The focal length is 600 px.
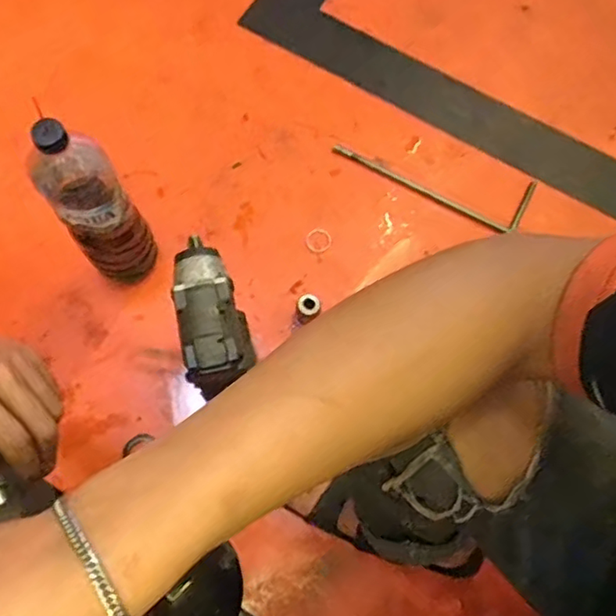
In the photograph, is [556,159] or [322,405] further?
[556,159]

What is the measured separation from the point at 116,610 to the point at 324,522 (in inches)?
23.17

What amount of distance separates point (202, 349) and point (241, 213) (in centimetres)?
39.0

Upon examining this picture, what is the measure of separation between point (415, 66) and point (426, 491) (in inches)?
34.88

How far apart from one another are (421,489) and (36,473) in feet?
0.830

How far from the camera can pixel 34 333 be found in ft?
2.743

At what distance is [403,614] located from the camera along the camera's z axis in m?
0.755

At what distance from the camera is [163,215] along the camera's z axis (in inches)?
36.07

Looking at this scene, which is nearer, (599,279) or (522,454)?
(599,279)

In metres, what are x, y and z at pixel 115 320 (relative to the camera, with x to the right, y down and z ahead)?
(-0.278, 0.019, 0.859)

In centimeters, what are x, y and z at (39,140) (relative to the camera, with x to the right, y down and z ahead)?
(-25.9, -16.2, 57.4)

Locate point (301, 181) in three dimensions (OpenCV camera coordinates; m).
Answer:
(-0.010, -0.199, 0.939)

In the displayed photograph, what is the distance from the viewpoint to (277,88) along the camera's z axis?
0.981m

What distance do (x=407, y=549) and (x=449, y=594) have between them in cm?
17.9

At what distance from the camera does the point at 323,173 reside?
37.55 inches

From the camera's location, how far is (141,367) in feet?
2.759

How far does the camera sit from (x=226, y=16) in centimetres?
111.3

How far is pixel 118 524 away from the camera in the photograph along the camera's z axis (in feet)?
0.690

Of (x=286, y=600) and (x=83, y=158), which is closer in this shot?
(x=83, y=158)

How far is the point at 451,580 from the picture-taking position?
2.471 ft

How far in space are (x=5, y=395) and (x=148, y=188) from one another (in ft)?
1.913

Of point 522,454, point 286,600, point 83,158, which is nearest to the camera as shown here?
point 522,454

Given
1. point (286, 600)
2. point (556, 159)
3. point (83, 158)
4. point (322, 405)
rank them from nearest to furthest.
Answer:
1. point (322, 405)
2. point (83, 158)
3. point (286, 600)
4. point (556, 159)
